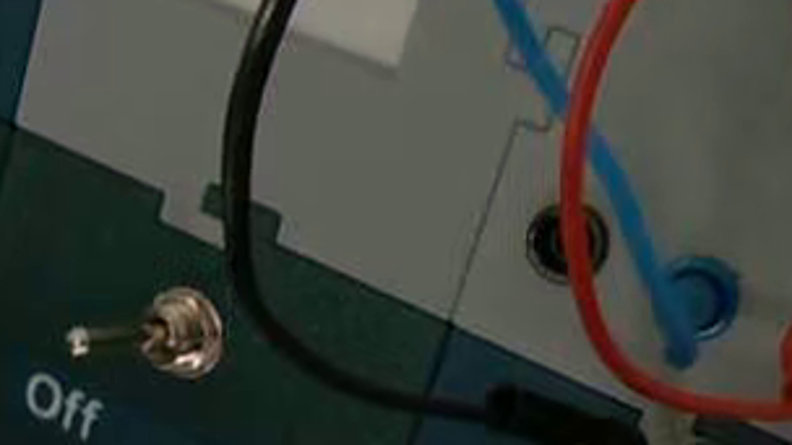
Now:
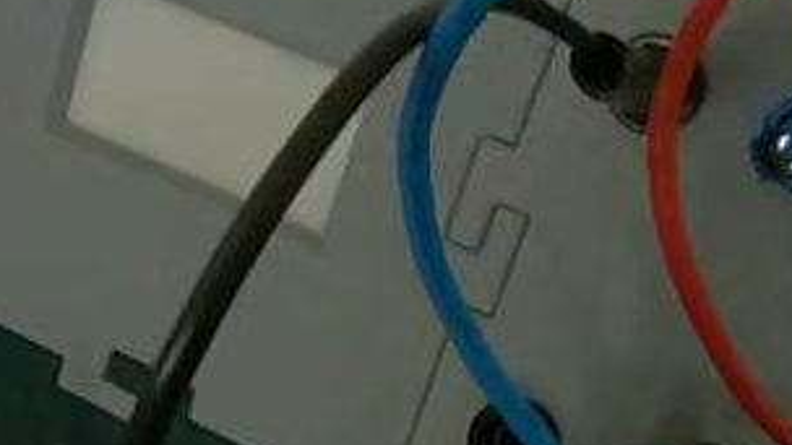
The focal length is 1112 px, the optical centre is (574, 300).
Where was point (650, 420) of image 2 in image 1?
[690, 218]
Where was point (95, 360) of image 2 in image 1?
[194, 194]
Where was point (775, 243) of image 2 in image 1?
out of view
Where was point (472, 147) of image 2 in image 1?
out of view
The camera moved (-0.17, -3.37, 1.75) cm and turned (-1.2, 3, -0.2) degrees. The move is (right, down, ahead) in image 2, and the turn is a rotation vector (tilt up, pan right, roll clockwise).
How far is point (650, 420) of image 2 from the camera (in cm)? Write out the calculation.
In image 1: (690, 218)
Lens distortion: small
Corrected for the turn = (690, 218) rotated by (1.2, -3, 0.2) degrees = (632, 195)
Shift in y = 195 - 420 = -225 px
Pixels from centre = 195 - 300 = -105 px
Depth = (focal length · move down - pixels from centre · move ahead) / shift = (1112 · (-3.37) - (-105) · 1.75) / (-225) = (-3747.44 - (-183.75)) / (-225) = -3563.69 / (-225) = 15.8 cm
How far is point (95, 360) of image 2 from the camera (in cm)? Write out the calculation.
In image 1: (194, 194)
Lens distortion: small
Corrected for the turn = (194, 194) rotated by (1.2, -3, 0.2) degrees = (127, 167)
Shift in y = 167 - 360 = -193 px
Pixels from centre = 167 - 300 = -133 px
Depth = (focal length · move down - pixels from centre · move ahead) / shift = (1112 · (-3.37) - (-133) · 1.75) / (-193) = (-3747.44 - (-232.75)) / (-193) = -3514.69 / (-193) = 18.2 cm
